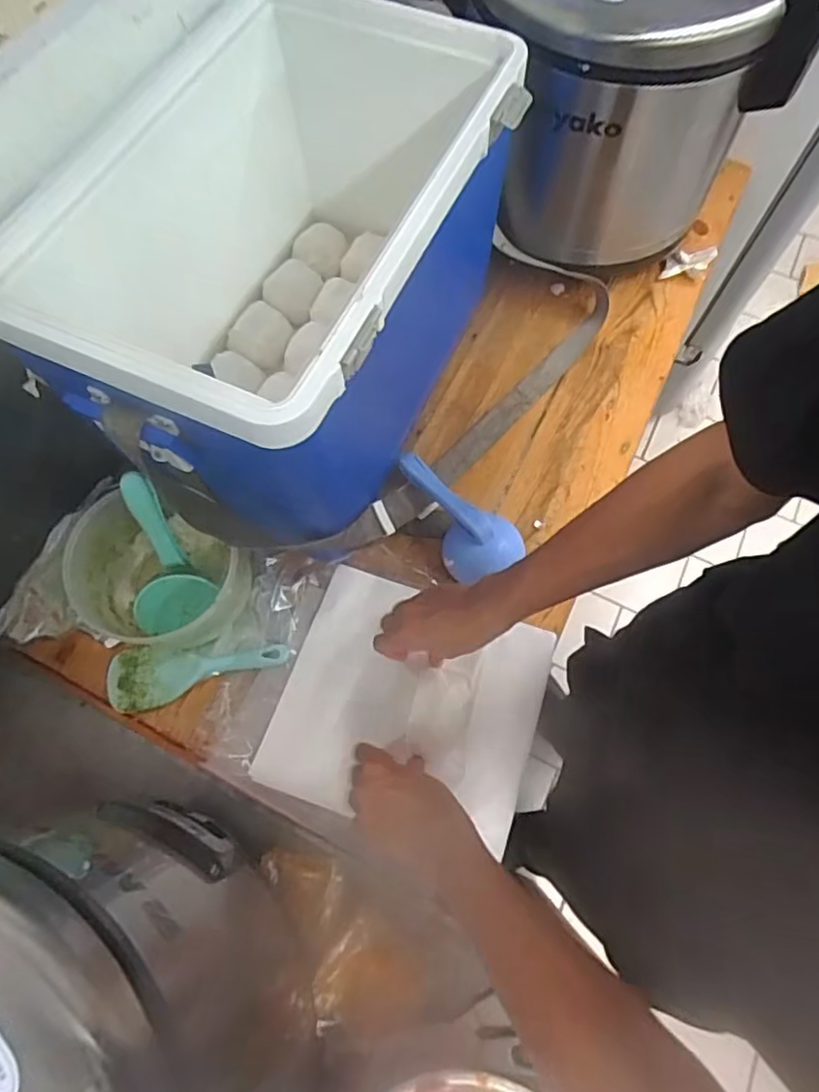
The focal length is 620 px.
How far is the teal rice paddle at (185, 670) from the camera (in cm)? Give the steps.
Edges: (109, 666), (287, 663)
Physical size ≈ 19.7 cm
Size in the image = √((287 - 109)² + (666 - 663)²) = 178 px
Depth = focal length × physical size / size in the image = 620 × 19.7 / 178 = 68.6 cm
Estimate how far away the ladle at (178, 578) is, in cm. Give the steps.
Edges: (138, 473), (157, 636)
Physical size ≈ 17.6 cm
Size in the image = √((157 - 138)² + (636 - 473)²) = 164 px
Depth = focal length × physical size / size in the image = 620 × 17.6 / 164 = 66.5 cm
